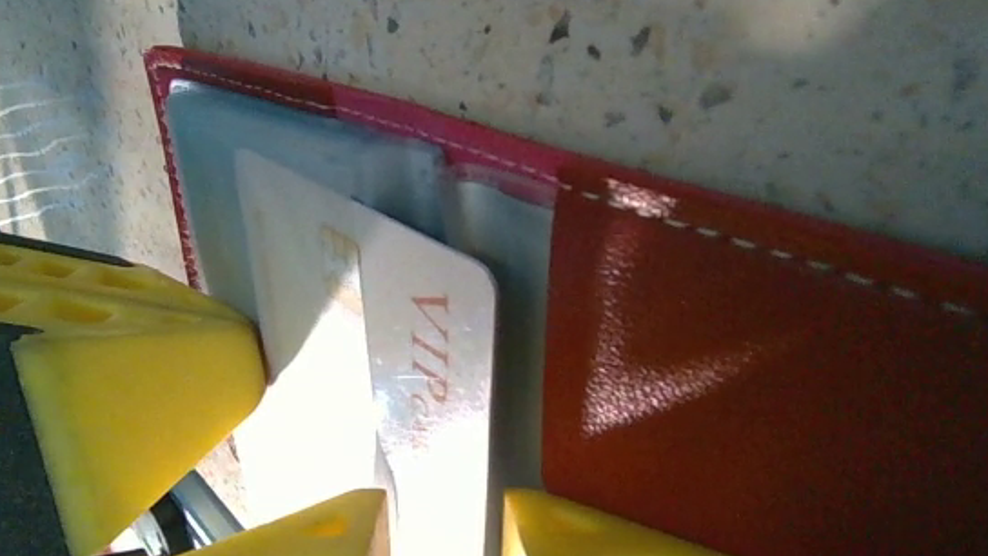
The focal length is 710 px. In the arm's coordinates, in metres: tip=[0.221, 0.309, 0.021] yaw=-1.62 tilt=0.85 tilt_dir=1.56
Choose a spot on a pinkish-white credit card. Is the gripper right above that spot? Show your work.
Pinkish-white credit card: at (376, 317)
Spot straight below the gripper: (461, 511)
Gap right in the picture ~ -0.015 m
Gap up in the picture ~ 0.023 m
Picture right, in the arm's axes = (cos(yaw), sin(yaw)) = (cos(-1.62), sin(-1.62)) = (-0.049, -0.999)
Picture up, in the arm's axes = (-sin(yaw), cos(yaw)) = (0.999, -0.049)
Move = gap right * picture right + gap up * picture up = -0.015 * (-0.049, -0.999) + 0.023 * (0.999, -0.049) = (0.024, 0.014) m
Target = tip + move = (0.221, 0.309) + (0.024, 0.014) = (0.245, 0.323) m
Length of the move = sqrt(0.024**2 + 0.014**2) = 0.028 m
Lined up (within 0.02 m)? 0.028 >= 0.02, so no
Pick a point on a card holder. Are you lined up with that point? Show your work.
Card holder: at (754, 380)
Spot straight below the gripper: (461, 511)
Gap right in the picture ~ 0.030 m
Gap up in the picture ~ 0.036 m
Picture right, in the arm's axes = (cos(yaw), sin(yaw)) = (cos(-1.62), sin(-1.62)) = (-0.049, -0.999)
Picture up, in the arm's axes = (-sin(yaw), cos(yaw)) = (0.999, -0.049)
Move = gap right * picture right + gap up * picture up = 0.030 * (-0.049, -0.999) + 0.036 * (0.999, -0.049) = (0.034, -0.032) m
Target = tip + move = (0.221, 0.309) + (0.034, -0.032) = (0.255, 0.277) m
Length of the move = sqrt(0.034**2 + (-0.032)**2) = 0.047 m
Lined up (within 0.02 m)? 0.047 >= 0.02, so no
